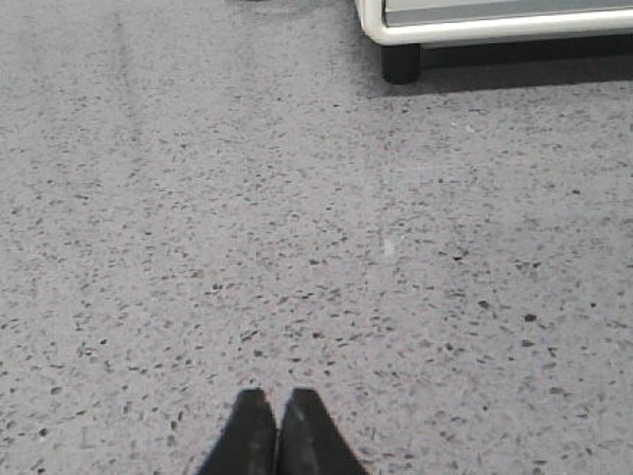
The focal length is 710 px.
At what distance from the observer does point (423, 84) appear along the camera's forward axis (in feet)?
1.089

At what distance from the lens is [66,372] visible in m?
0.195

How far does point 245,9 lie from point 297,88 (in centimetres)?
14.2

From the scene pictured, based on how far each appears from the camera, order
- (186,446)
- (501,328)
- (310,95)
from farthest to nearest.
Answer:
(310,95), (501,328), (186,446)

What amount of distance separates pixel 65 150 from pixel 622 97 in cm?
23.6

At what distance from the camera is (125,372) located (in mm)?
194

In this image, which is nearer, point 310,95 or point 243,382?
point 243,382

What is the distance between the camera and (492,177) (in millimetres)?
260

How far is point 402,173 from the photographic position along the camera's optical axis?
269mm

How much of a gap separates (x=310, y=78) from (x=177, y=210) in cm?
12.5

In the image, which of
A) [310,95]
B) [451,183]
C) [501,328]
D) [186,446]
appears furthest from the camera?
[310,95]

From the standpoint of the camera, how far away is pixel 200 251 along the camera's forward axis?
23.8 centimetres

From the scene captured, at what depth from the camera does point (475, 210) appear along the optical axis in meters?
0.244

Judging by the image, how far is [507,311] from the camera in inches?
7.97

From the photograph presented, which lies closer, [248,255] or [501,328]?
[501,328]

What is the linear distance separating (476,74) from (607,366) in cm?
18.3

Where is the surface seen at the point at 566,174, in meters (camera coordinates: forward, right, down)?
(0.256, 0.087, -0.022)

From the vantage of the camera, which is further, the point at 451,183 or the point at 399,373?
the point at 451,183

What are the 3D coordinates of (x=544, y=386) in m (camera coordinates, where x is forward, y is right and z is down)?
(0.180, 0.056, 0.037)

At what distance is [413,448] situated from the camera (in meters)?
0.168

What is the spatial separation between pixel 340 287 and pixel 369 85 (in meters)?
0.151

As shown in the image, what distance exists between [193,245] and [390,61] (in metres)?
0.143

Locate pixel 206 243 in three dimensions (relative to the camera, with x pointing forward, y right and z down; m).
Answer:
(0.242, -0.038, 0.002)
